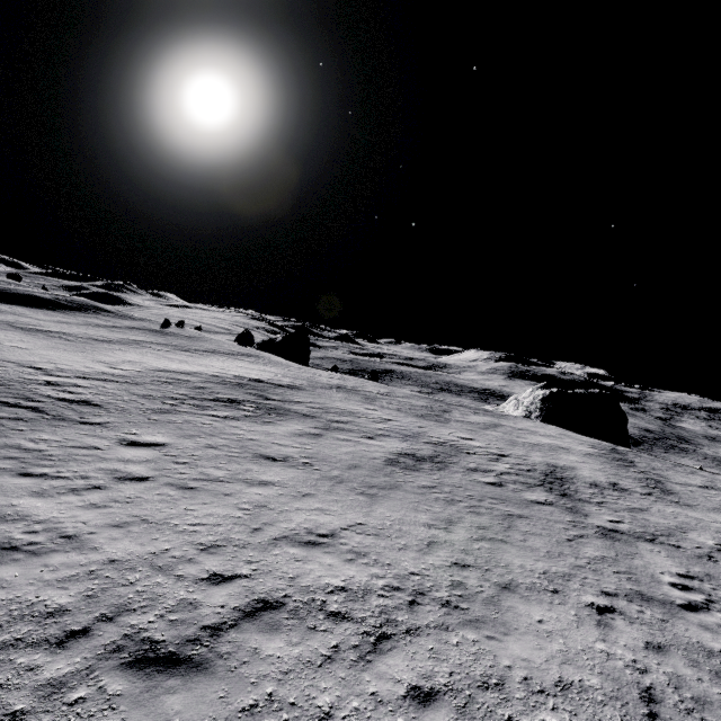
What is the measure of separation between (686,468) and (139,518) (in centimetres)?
3913

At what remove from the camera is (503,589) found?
862 cm

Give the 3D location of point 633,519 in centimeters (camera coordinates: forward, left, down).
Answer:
(1550, -1175, 685)

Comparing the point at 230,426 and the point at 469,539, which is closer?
the point at 469,539

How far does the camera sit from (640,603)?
363 inches

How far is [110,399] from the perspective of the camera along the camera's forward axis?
59.1 feet

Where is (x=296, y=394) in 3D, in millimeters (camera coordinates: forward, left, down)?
(29156, 5148, 2779)

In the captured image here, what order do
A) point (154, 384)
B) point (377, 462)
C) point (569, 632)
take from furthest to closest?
point (154, 384), point (377, 462), point (569, 632)

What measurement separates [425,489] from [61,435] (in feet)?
44.0

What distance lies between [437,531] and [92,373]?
22.7m

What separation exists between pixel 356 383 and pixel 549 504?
94.7 ft

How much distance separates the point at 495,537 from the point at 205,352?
41.7 meters

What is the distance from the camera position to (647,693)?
251 inches

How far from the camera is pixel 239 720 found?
464 centimetres

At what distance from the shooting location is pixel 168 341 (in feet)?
157

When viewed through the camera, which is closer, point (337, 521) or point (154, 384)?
point (337, 521)

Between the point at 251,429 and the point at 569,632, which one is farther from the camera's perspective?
the point at 251,429

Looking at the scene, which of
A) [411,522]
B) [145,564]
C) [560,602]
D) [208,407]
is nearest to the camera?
[145,564]

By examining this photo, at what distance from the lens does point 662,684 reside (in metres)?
6.66

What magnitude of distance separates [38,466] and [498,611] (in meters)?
12.5

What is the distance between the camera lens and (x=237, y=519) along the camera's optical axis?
9406 millimetres

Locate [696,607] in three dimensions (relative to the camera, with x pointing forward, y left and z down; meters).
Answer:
(9.54, -8.90, 6.54)

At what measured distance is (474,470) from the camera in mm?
18359
